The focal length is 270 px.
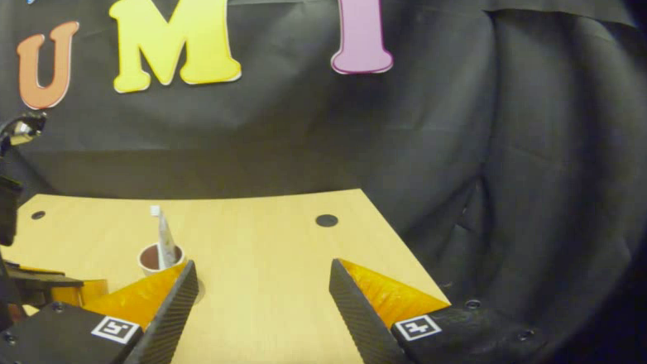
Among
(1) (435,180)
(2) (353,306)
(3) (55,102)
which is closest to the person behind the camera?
(2) (353,306)

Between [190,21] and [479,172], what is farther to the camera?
[479,172]

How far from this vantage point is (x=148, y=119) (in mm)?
559

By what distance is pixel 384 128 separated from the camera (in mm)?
735

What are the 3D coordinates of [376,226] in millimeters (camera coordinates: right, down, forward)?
(129, 121, 619)

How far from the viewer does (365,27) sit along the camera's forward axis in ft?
1.900

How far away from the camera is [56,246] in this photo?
1.168ft

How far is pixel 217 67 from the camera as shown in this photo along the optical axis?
548 millimetres

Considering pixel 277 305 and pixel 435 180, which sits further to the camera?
pixel 435 180

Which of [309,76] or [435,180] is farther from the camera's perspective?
[435,180]

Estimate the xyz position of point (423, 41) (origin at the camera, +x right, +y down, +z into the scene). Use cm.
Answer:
(31.8, -43.8, 63.0)

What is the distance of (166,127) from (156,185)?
20.5cm

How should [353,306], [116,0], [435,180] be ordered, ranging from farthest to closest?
[435,180]
[116,0]
[353,306]

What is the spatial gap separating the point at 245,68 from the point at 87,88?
1.505ft

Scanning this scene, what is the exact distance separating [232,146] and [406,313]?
2.130 ft

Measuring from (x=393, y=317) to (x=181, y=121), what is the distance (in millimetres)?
675

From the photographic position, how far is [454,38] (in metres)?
0.642

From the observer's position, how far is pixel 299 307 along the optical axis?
382mm

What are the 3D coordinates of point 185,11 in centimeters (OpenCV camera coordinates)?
(-31.7, -47.3, 44.8)

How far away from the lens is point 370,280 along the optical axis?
4.96 inches

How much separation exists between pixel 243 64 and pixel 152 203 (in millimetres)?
492

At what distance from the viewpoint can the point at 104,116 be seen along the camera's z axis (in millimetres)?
508

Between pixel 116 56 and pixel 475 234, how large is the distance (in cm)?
137.7
